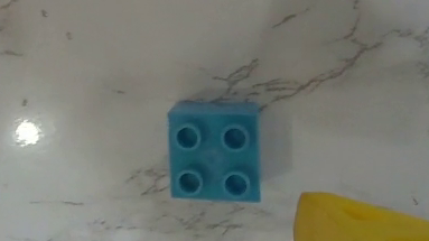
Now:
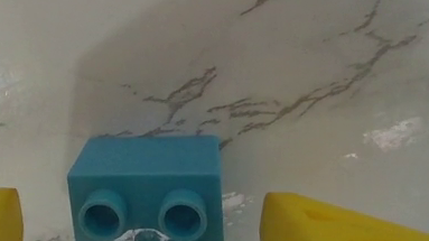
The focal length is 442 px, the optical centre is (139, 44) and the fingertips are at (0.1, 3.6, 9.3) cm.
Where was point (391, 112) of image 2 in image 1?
[369, 90]
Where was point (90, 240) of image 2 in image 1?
[180, 150]
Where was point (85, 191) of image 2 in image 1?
[178, 123]
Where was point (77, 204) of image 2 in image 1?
[173, 129]
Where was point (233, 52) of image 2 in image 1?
[268, 50]
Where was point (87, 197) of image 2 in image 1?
[179, 125]
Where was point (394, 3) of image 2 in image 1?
[367, 22]
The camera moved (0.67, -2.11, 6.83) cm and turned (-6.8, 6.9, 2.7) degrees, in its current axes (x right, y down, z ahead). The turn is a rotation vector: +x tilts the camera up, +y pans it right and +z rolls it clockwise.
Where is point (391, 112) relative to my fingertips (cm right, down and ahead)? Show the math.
In image 1: (369, 90)
Lens distortion: small
With the camera's turn undone = (369, 90) rotated by (6.8, -6.9, -2.7) degrees = (305, 27)
Parallax in x = 305 - 391 = -86 px
Pixels from centre = 305 - 139 = 166 px
Depth = (focal length * move right - pixels from centre * move ahead) / parallax = (442 * 0.67 - 166 * 6.83) / (-86) = (296.14 - 1133.78) / (-86) = -837.64 / (-86) = 9.7 cm
Right of the camera = (x - centre x) * depth / focal length = (391 - 139) * 9.7 / 442 = 5.5 cm
Down from the camera = (y - centre y) * depth / focal length = (112 - 44) * 9.7 / 442 = 1.5 cm
Offset = (right, down, depth) - fingertips = (5.5, 1.5, 9.7) - (0.1, 3.6, 9.3) = (5.4, -2.1, 0.4) cm
Between the fingers? no
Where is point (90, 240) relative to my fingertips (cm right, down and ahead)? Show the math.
In image 1: (180, 150)
Lens distortion: small
With the camera's turn undone = (180, 150) rotated by (6.8, -6.9, -2.7) degrees = (130, 95)
Parallax in y = 95 - 240 = -145 px
Pixels from centre = 95 - 44 = 51 px
Depth = (focal length * move down - pixels from centre * move ahead) / parallax = (442 * (-2.11) - 51 * 6.83) / (-145) = (-932.62 - 348.33) / (-145) = -1280.95 / (-145) = 8.8 cm
Right of the camera = (x - centre x) * depth / focal length = (90 - 139) * 8.8 / 442 = -1.0 cm
Down from the camera = (y - centre y) * depth / focal length = (240 - 44) * 8.8 / 442 = 3.9 cm
Offset = (right, down, depth) - fingertips = (-1.0, 3.9, 8.8) - (0.1, 3.6, 9.3) = (-1.1, 0.3, -0.5) cm
Between the fingers? yes
